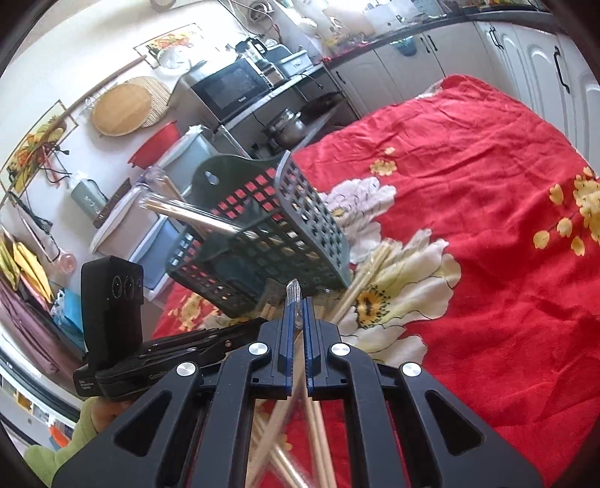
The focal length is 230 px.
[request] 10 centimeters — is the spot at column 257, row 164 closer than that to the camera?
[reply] no
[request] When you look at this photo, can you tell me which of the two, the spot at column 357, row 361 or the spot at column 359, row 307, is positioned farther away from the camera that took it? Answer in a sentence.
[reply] That's the spot at column 359, row 307.
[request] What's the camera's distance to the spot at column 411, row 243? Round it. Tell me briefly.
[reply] Around 19 centimeters.
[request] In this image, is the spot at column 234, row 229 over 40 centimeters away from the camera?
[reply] no
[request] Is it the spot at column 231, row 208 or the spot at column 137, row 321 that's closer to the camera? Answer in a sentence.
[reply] It looks like the spot at column 137, row 321 is nearer.
